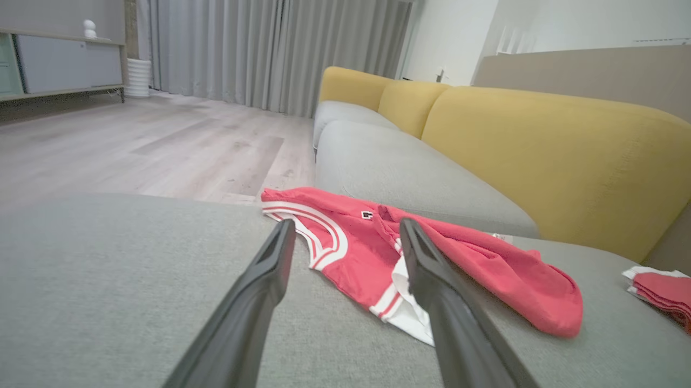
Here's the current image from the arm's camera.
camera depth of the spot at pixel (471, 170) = 107.5 cm
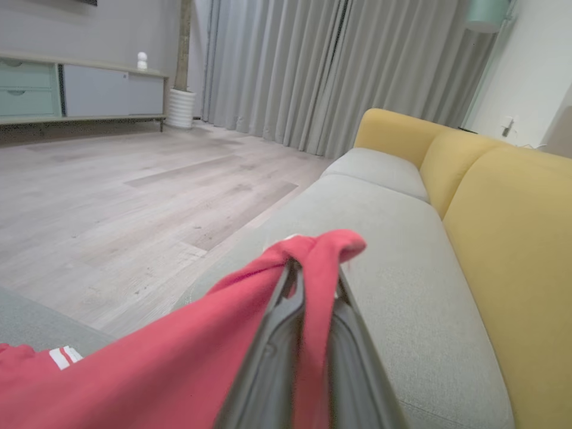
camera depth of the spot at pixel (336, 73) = 319.1 cm
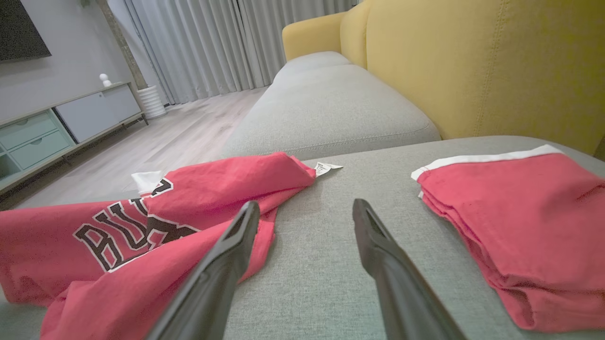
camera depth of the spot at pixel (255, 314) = 17.3 cm
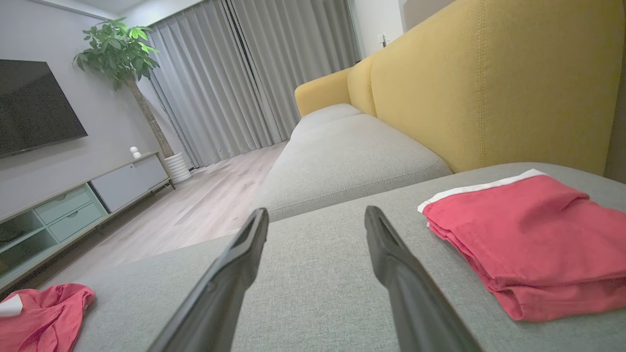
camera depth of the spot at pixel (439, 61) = 56.6 cm
